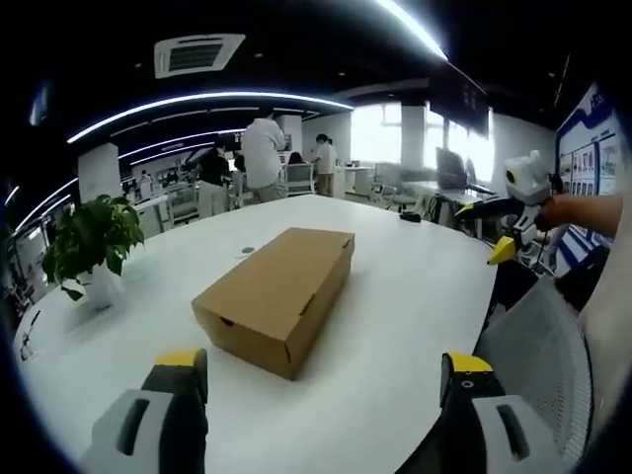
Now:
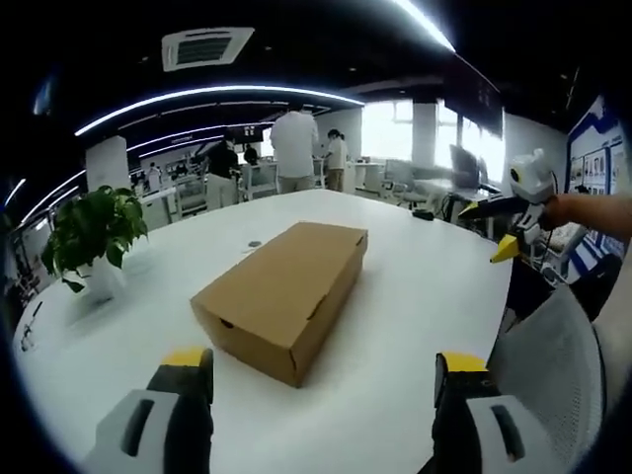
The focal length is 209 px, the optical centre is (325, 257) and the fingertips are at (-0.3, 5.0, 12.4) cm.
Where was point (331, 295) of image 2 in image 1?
[319, 296]
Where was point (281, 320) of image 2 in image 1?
[277, 317]
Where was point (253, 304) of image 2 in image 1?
[250, 304]
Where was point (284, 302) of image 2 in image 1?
[278, 301]
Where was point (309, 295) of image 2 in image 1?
[300, 294]
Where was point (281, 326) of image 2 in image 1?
[277, 322]
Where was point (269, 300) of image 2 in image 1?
[264, 300]
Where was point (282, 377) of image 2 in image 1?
[278, 371]
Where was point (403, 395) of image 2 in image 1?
[394, 389]
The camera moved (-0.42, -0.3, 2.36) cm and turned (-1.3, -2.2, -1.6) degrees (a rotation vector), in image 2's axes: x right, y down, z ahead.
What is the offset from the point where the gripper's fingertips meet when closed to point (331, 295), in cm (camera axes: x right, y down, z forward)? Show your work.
Match in image 1: (319, 296)
Lens distortion: small
With the camera's turn undone = (319, 296) rotated by (1.3, 2.2, 1.6) degrees = (326, 291)
Shift in x = 326 - 331 = -5 px, too small to triangulate
Depth by eye ≈ 25.7 cm
Right of the camera = (x - centre x) · depth / focal length = (331 - 325) · 25.7 / 209 = 0.7 cm
Down from the camera = (y - centre y) · depth / focal length = (295 - 257) · 25.7 / 209 = 4.7 cm
From the fingertips = (right, down, depth) - fingertips = (0.7, 4.7, 25.7) - (-0.3, 5.0, 12.4) = (1.0, -0.3, 13.3) cm
If I closed now, would that point be between the fingertips? no
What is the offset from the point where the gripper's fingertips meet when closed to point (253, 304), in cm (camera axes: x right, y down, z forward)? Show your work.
Match in image 1: (250, 304)
Lens distortion: small
With the camera's turn undone = (250, 304) rotated by (1.3, 2.2, 1.6) degrees = (258, 297)
Shift in y = 297 - 304 = -7 px, too small to triangulate
Depth by eye ≈ 21.9 cm
Right of the camera ≈ -8.1 cm
Down from the camera ≈ 5.3 cm
From the fingertips = (right, down, depth) - fingertips = (-8.1, 5.3, 21.9) - (-0.3, 5.0, 12.4) = (-7.8, 0.3, 9.5) cm
If I closed now, would that point be between the fingertips? no
